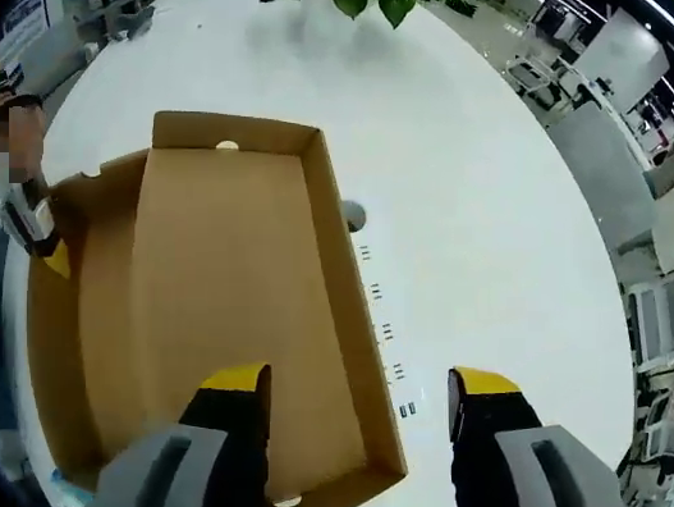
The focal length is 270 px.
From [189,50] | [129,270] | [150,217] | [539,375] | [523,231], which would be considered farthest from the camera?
[189,50]

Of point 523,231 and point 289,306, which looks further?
point 523,231

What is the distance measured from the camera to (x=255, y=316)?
0.593ft

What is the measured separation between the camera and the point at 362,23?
0.52 metres

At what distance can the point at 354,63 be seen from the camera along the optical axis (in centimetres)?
42.1

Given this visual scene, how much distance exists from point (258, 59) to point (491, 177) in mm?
458

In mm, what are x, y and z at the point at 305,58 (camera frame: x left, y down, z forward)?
(64, -364, 406)

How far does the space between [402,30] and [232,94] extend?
0.56 metres

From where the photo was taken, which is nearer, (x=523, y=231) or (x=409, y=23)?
(x=523, y=231)

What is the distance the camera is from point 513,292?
0.29 metres

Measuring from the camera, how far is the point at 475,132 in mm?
402

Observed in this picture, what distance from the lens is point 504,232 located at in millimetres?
328

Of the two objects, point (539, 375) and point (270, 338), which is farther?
point (539, 375)

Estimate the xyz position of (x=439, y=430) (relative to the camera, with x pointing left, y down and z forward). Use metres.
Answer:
(-0.104, 0.186, 0.221)

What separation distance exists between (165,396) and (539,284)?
1.448 ft

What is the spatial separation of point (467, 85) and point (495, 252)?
16.87 inches

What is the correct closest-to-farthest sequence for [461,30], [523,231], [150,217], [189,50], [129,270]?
[150,217] < [129,270] < [523,231] < [189,50] < [461,30]

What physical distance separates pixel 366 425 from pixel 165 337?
15.9 centimetres

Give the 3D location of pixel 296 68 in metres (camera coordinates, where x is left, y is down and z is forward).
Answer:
(0.075, -0.322, 0.387)

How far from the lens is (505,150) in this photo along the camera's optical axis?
0.40 m

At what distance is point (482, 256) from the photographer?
1.002 ft

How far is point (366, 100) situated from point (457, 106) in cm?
19.3

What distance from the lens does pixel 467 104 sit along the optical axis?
0.44m
